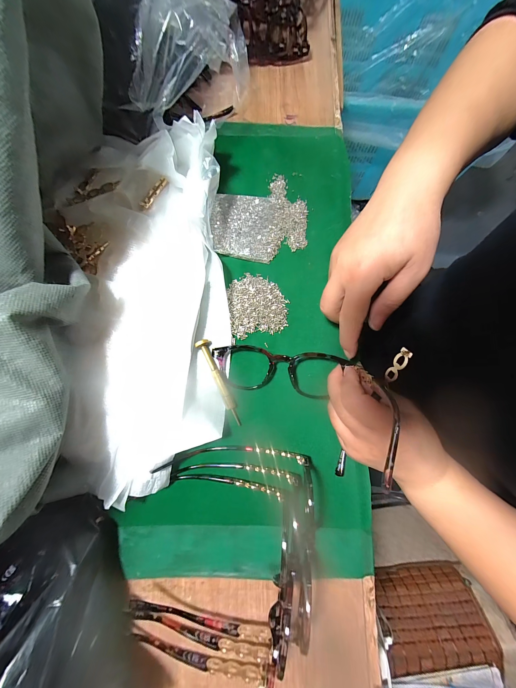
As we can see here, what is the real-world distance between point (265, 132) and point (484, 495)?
46.4cm

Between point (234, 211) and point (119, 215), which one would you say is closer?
point (119, 215)

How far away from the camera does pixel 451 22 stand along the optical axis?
2.352 ft

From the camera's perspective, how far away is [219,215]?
0.897 feet

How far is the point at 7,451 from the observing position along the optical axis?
0.489 ft

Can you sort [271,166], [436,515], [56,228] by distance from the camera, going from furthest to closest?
[271,166], [56,228], [436,515]

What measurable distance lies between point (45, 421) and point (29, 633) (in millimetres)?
146

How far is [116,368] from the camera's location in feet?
0.699

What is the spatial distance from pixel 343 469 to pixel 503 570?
135 millimetres

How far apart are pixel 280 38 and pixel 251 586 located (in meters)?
0.672

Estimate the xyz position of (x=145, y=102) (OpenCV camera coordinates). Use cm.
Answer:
(-11.8, -25.4, 24.6)

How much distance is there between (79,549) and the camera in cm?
19.5

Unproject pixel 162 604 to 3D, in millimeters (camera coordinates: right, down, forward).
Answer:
(-86, 234, 210)

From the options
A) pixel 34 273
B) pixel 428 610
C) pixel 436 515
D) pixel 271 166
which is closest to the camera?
pixel 34 273

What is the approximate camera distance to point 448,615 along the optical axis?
0.557 meters

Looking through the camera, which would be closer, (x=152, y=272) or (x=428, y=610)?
(x=152, y=272)

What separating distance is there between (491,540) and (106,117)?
1.781 ft

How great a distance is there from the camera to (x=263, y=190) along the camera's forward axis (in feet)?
0.979

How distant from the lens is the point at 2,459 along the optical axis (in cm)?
14.6

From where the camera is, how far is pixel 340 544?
0.724 feet

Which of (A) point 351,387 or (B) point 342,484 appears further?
(B) point 342,484

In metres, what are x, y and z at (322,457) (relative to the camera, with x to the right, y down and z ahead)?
(0.065, 0.115, 0.237)

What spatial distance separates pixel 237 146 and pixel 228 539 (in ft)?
1.494
